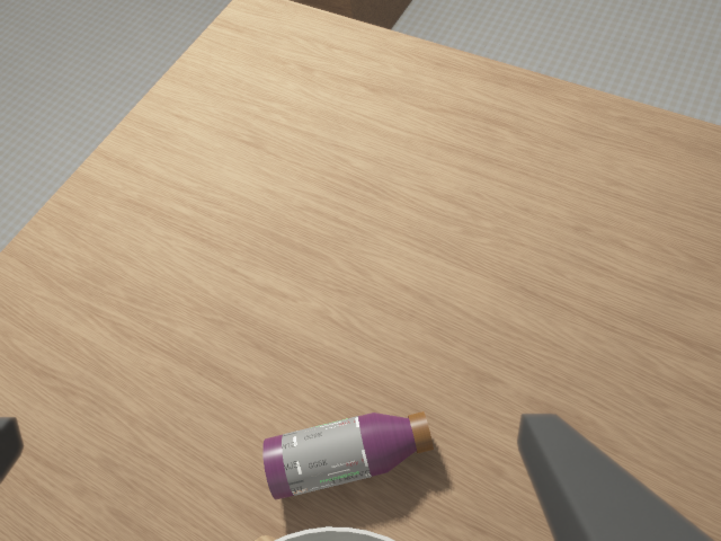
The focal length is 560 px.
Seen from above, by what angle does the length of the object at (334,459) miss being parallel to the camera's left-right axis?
12°
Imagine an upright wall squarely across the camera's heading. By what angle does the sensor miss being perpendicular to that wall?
29°
